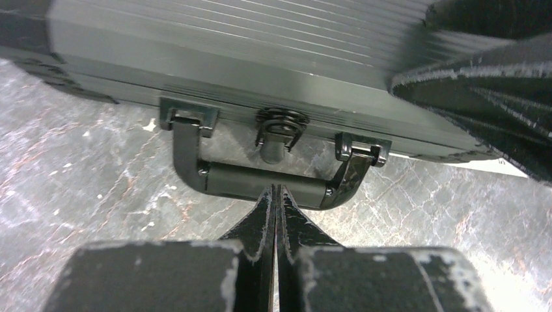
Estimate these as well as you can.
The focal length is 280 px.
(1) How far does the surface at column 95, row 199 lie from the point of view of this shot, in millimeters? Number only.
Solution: 208
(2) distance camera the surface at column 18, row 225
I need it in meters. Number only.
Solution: 0.198
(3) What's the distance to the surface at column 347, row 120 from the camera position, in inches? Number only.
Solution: 6.5
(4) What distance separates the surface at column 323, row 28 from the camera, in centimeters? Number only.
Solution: 14.4
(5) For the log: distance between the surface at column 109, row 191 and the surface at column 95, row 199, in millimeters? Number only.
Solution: 11
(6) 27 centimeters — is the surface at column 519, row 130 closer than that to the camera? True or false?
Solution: true
